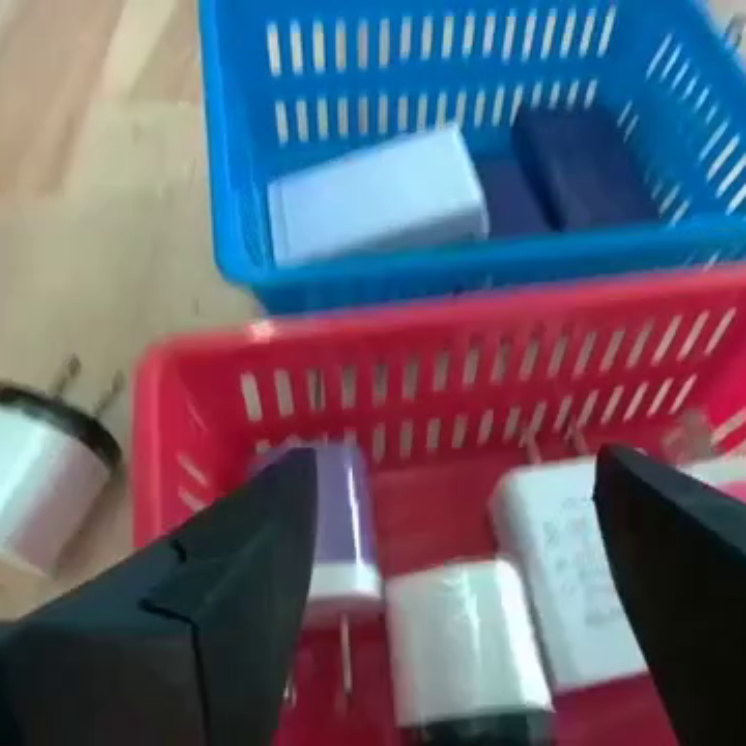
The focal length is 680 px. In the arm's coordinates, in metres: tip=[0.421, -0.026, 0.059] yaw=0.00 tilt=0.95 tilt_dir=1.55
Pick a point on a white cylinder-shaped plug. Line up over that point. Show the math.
White cylinder-shaped plug: pixel (458, 626)
Spot straight below the gripper: (451, 559)
Offset right in the image ≈ 0.002 m
Offset up in the image ≈ -0.014 m
Image right, in the arm's axes = (cos(yaw), sin(yaw)) = (cos(0.00), sin(0.00)) = (1.000, 0.000)
Image up, in the arm's axes = (-sin(yaw), cos(yaw)) = (0.000, 1.000)
Move = offset right · image right + offset up · image up = 0.002 · (1.000, 0.000) + (-0.014) · (0.000, 1.000) = (0.002, -0.014) m
Goal = tip + move = (0.421, -0.026) + (0.002, -0.014) = (0.423, -0.040) m
Length of the move = √(0.002² + (-0.014)²) = 0.014 m
Lined up to begin with (within 0.02 m)? 0.014 < 0.02, so yes
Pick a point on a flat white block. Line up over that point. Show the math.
Flat white block: pixel (579, 543)
Spot straight below the gripper: (451, 559)
Offset right in the image ≈ 0.030 m
Offset up in the image ≈ 0.006 m
Image right, in the arm's axes = (cos(yaw), sin(yaw)) = (cos(0.00), sin(0.00)) = (1.000, 0.000)
Image up, in the arm's axes = (-sin(yaw), cos(yaw)) = (0.000, 1.000)
Move = offset right · image right + offset up · image up = 0.030 · (1.000, 0.000) + 0.006 · (0.000, 1.000) = (0.030, 0.006) m
Goal = tip + move = (0.421, -0.026) + (0.030, 0.006) = (0.451, -0.020) m
Length of the move = √(0.030² + 0.006²) = 0.031 m
Lined up to begin with (within 0.02 m)? 0.031 ≥ 0.02, so no
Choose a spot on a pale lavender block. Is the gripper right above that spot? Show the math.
Pale lavender block: pixel (376, 195)
Spot straight below the gripper: (451, 559)
Offset right in the image ≈ -0.019 m
Offset up in the image ≈ 0.104 m
Image right, in the arm's axes = (cos(yaw), sin(yaw)) = (cos(0.00), sin(0.00)) = (1.000, 0.000)
Image up, in the arm's axes = (-sin(yaw), cos(yaw)) = (0.000, 1.000)
Move = offset right · image right + offset up · image up = -0.019 · (1.000, 0.000) + 0.104 · (0.000, 1.000) = (-0.019, 0.104) m
Goal = tip + move = (0.421, -0.026) + (-0.019, 0.104) = (0.402, 0.078) m
Length of the move = √((-0.019)² + 0.104²) = 0.106 m
Lined up (within 0.02 m)? 0.106 ≥ 0.02, so no
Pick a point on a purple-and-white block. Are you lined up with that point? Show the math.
Purple-and-white block: pixel (334, 527)
Spot straight below the gripper: (451, 559)
Offset right in the image ≈ -0.024 m
Offset up in the image ≈ 0.006 m
Image right, in the arm's axes = (cos(yaw), sin(yaw)) = (cos(0.00), sin(0.00)) = (1.000, 0.000)
Image up, in the arm's axes = (-sin(yaw), cos(yaw)) = (0.000, 1.000)
Move = offset right · image right + offset up · image up = -0.024 · (1.000, 0.000) + 0.006 · (0.000, 1.000) = (-0.024, 0.006) m
Goal = tip + move = (0.421, -0.026) + (-0.024, 0.006) = (0.397, -0.020) m
Length of the move = √((-0.024)² + 0.006²) = 0.025 m
Lined up (within 0.02 m)? 0.025 ≥ 0.02, so no
